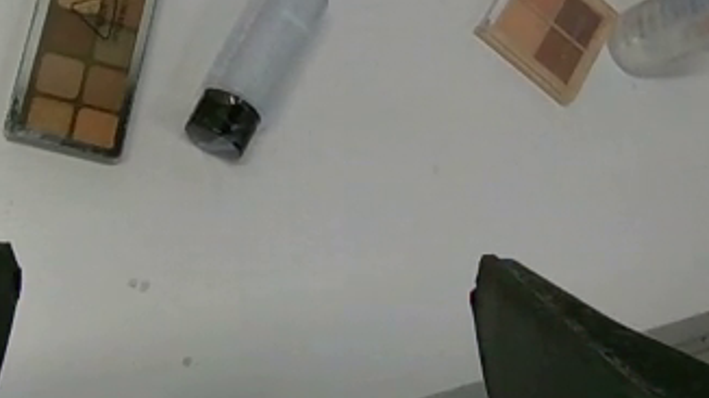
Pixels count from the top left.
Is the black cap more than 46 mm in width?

nope

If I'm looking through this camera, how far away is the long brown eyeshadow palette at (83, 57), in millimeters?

Around 388 mm.

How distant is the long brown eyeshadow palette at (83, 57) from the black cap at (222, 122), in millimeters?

About 71 mm, straight-line.

